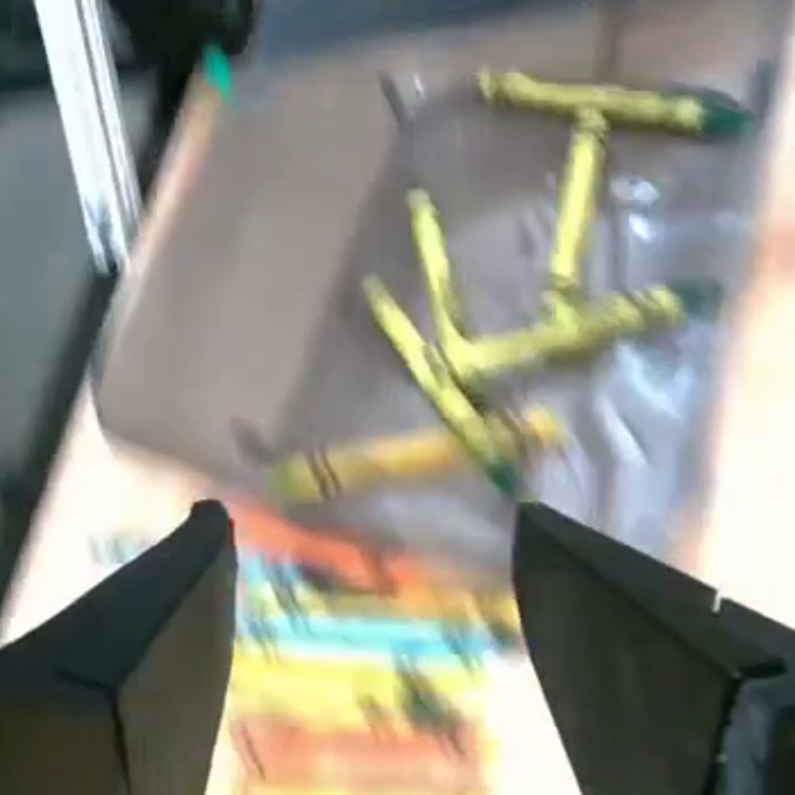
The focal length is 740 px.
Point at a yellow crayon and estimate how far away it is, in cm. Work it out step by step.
Position in the image: (698, 112)
Edges: (483, 92), (748, 116)
Apparent size = sqrt((748 - 483)**2 + (116 - 92)**2) = 266 px
Actual size ~ 9.0 cm
Depth = focal length * actual size / apparent size = 740 * 9.0 / 266 = 25.0 cm
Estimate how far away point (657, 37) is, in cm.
26.1
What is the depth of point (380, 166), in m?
0.285
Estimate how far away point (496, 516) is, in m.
0.216
